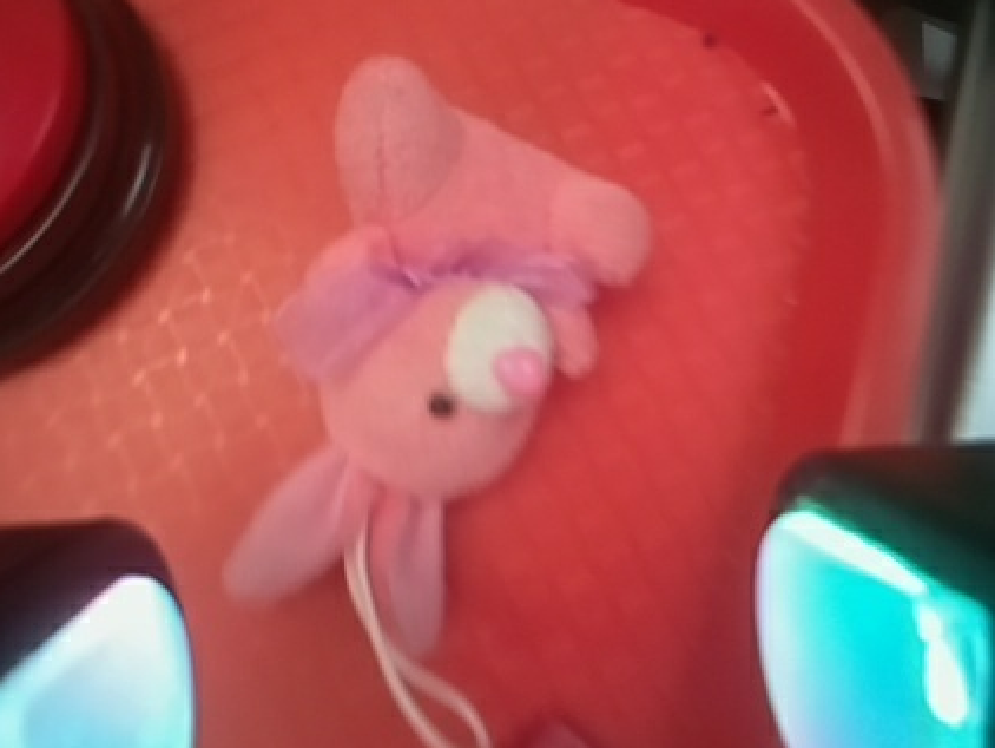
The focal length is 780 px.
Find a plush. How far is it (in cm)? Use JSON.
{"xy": [437, 319], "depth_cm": 11.6}
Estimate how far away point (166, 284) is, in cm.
14.2
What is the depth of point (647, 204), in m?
0.154
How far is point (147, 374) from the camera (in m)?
0.139
